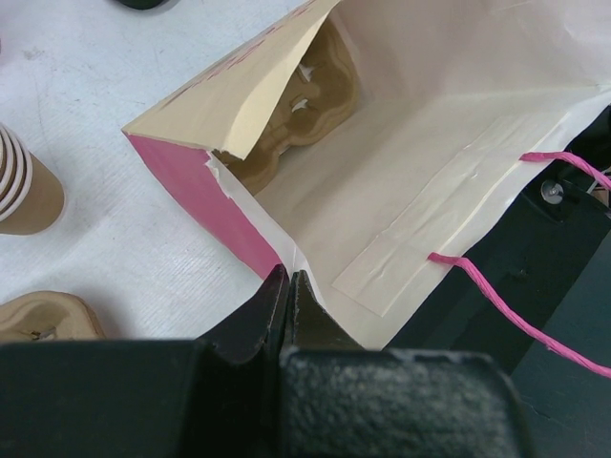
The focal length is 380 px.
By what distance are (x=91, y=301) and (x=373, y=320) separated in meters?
0.291

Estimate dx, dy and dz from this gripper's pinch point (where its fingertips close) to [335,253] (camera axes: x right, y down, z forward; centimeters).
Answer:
(2.5, -0.5, 8.2)

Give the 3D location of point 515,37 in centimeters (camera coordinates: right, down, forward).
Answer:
(13.5, -12.5, 23.6)

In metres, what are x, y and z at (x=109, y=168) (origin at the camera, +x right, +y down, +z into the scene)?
(-0.194, -0.065, 0.373)

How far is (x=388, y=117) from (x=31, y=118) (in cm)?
34.7

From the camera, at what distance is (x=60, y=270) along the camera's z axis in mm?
350

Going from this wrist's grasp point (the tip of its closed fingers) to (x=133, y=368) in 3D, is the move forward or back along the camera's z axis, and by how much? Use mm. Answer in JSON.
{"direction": "back", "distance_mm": 117}

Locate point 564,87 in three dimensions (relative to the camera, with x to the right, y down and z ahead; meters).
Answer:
(0.160, -0.090, 0.227)

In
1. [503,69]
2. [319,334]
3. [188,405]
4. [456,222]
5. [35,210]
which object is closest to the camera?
[188,405]

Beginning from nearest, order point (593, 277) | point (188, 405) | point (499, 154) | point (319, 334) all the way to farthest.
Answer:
1. point (188, 405)
2. point (319, 334)
3. point (499, 154)
4. point (593, 277)

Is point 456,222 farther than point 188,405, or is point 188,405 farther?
point 456,222

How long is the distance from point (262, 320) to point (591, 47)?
0.242 meters

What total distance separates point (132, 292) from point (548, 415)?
1.480 feet

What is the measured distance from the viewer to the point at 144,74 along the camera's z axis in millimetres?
394

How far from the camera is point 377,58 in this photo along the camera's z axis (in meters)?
0.334

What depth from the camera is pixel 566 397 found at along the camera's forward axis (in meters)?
0.405

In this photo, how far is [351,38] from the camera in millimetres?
346

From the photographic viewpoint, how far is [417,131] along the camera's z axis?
285mm

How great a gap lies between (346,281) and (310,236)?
60 mm

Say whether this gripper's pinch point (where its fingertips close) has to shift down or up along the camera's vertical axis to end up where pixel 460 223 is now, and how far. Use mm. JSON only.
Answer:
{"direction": "up", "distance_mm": 22}

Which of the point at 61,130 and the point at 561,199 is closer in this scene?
the point at 61,130

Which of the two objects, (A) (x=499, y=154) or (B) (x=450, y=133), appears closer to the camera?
(A) (x=499, y=154)

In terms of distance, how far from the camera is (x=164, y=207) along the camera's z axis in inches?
14.75

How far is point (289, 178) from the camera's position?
347 mm

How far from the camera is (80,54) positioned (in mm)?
387

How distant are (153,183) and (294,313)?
325mm

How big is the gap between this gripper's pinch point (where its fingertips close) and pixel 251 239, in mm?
23
